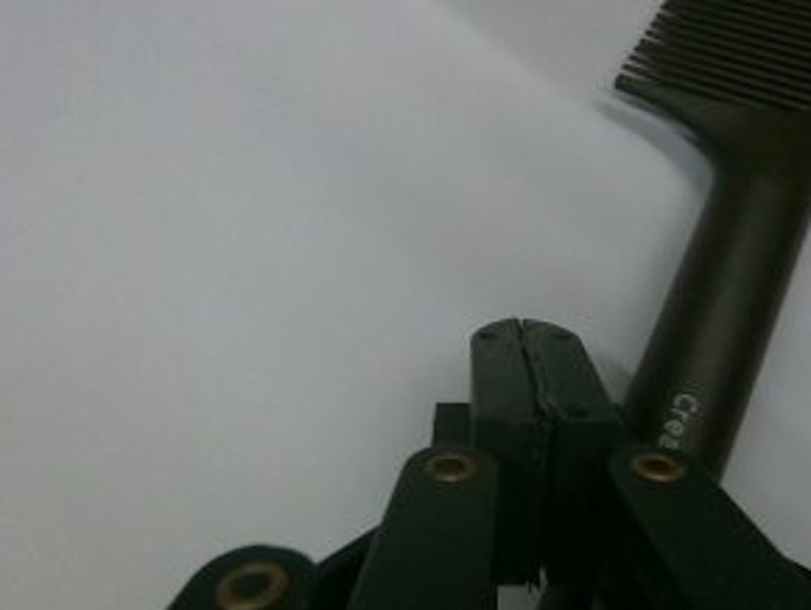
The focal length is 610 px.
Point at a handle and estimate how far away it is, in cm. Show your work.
Location: (711, 337)
Endpoints: (673, 290), (773, 325)
Size in the image = sqrt((773 - 673)**2 + (325 - 290)**2) = 106 px
Real size ~ 1.8 cm
Depth = focal length * real size / size in the image = 610 * 1.8 / 106 = 10.4 cm
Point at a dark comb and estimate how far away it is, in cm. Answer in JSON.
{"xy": [767, 74], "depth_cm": 12.1}
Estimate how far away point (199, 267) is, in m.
0.125
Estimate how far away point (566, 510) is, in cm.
7.5
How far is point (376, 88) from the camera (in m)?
0.135
